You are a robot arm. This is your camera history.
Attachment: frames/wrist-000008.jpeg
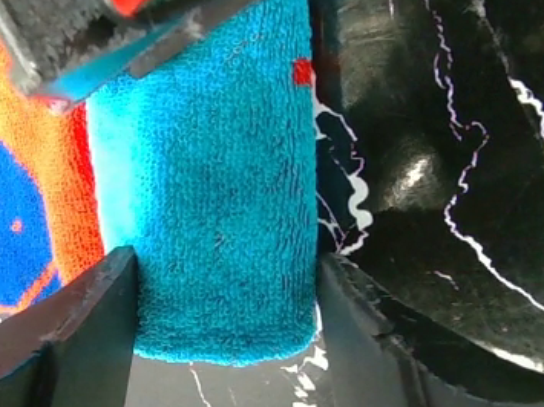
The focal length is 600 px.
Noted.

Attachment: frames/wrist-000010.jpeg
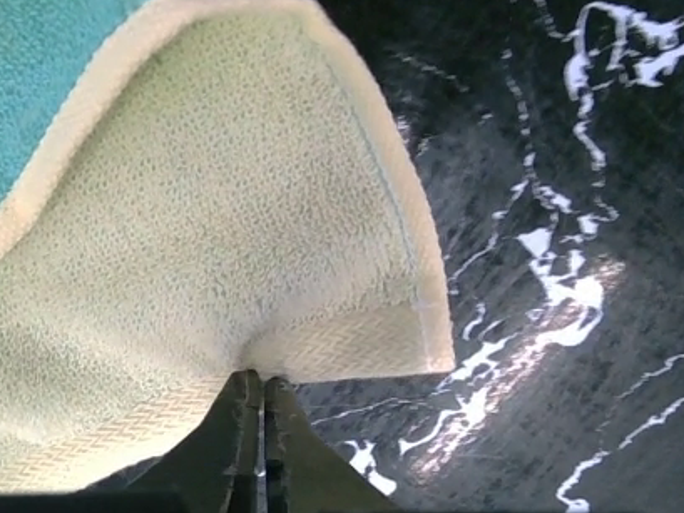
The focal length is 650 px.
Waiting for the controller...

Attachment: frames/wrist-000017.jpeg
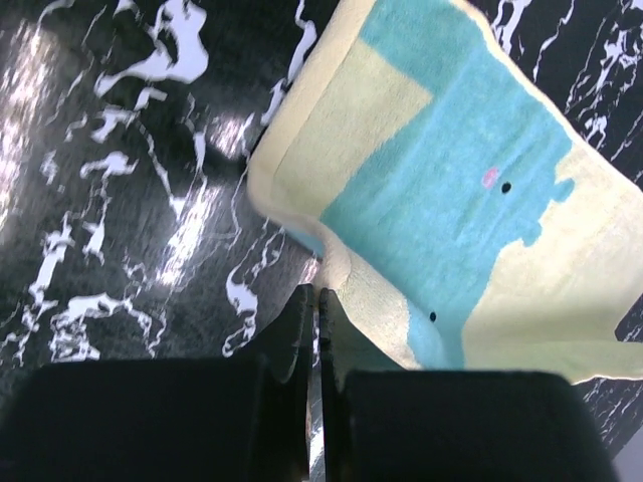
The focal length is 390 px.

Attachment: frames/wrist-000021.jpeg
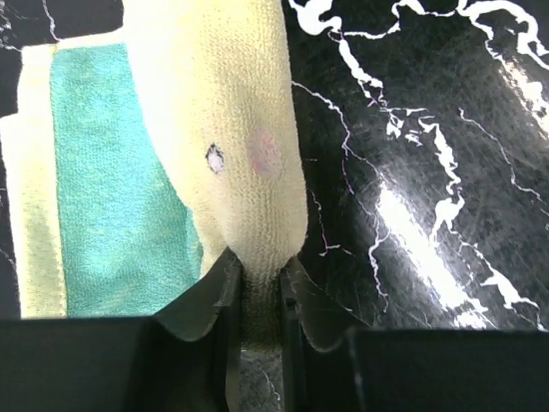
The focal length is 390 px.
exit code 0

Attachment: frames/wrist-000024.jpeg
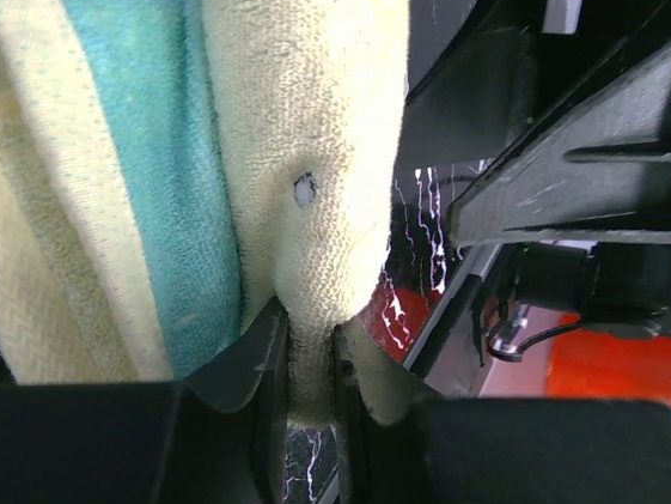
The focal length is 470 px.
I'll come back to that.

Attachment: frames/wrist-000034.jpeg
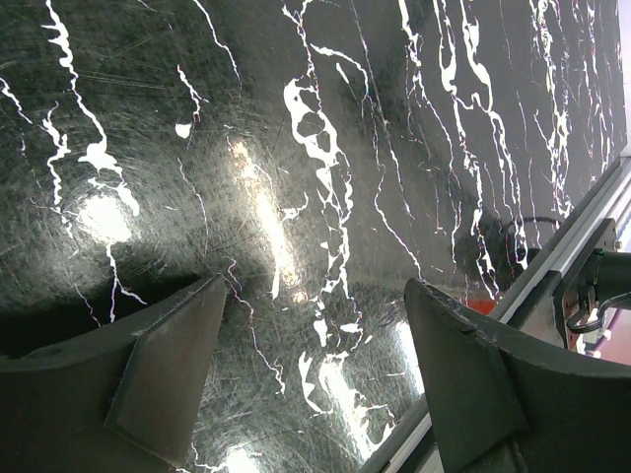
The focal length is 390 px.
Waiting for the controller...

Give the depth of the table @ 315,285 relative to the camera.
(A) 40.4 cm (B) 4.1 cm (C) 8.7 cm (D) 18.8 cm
D
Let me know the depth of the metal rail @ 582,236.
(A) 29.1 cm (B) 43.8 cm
B
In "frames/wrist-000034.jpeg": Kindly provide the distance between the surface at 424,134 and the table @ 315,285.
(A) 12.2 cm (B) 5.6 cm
A
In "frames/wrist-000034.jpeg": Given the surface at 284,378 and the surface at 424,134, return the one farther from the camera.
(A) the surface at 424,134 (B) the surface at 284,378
A
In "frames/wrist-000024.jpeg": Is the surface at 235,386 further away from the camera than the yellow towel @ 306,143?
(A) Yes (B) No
B
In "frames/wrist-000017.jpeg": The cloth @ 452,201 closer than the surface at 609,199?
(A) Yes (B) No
A
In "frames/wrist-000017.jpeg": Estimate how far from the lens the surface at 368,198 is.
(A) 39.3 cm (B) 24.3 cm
B
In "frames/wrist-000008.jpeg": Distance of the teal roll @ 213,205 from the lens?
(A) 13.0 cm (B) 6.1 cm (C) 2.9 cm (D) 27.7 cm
A
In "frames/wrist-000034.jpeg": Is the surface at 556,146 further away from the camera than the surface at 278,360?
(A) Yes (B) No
A
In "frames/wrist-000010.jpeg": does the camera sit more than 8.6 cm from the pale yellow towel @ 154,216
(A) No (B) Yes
B
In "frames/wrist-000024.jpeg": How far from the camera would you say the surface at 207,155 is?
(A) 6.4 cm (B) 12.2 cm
B
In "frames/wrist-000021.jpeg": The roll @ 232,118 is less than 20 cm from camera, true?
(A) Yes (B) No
A
